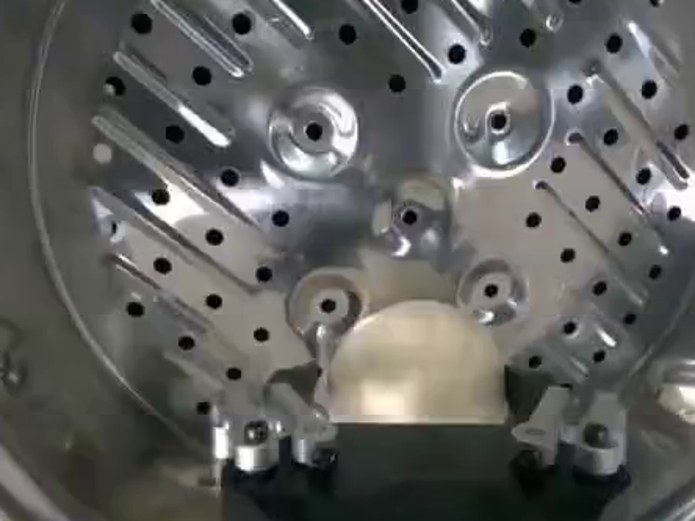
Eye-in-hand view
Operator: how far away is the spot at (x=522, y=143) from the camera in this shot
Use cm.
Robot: about 20.2cm
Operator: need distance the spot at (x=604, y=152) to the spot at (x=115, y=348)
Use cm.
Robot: about 21.9cm
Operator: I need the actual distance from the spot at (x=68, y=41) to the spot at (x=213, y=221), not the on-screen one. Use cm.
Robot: about 7.6cm
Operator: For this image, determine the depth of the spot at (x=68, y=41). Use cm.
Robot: about 17.8cm
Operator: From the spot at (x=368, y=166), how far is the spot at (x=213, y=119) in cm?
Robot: about 6.0cm
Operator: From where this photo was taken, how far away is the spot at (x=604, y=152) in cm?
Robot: about 20.6cm
